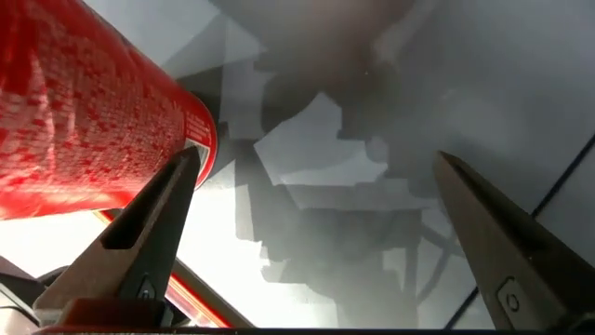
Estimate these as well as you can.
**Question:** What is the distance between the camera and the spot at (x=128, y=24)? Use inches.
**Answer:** 7.7 inches or so.

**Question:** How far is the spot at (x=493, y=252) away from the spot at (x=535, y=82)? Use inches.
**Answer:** Roughly 6.2 inches in a straight line.

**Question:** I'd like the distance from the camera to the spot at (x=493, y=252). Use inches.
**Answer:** About 3.3 inches.

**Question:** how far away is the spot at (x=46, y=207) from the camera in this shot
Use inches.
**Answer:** Looks like 3.3 inches.

